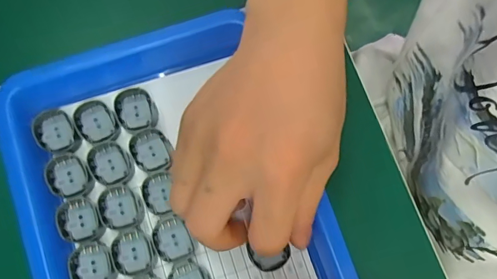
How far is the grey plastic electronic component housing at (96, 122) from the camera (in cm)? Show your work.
Endpoints: (74, 122), (117, 122)
True size ≈ 2.8 cm
Size in the image = 117 - 74 = 43 px
Focal length ≈ 410 px
Depth = focal length · true size / size in the image = 410 · 2.8 / 43 = 26.7 cm
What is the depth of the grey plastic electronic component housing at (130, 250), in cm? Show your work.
Endpoints: (134, 230), (134, 275)
True size ≈ 2.8 cm
Size in the image = 275 - 230 = 45 px
Depth = focal length · true size / size in the image = 410 · 2.8 / 45 = 25.5 cm
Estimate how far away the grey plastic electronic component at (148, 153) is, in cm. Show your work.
Endpoints: (152, 129), (152, 172)
True size ≈ 2.8 cm
Size in the image = 172 - 129 = 43 px
Depth = focal length · true size / size in the image = 410 · 2.8 / 43 = 26.7 cm
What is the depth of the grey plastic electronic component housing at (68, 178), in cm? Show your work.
Endpoints: (45, 177), (90, 177)
True size ≈ 2.8 cm
Size in the image = 90 - 45 = 45 px
Depth = focal length · true size / size in the image = 410 · 2.8 / 45 = 25.5 cm
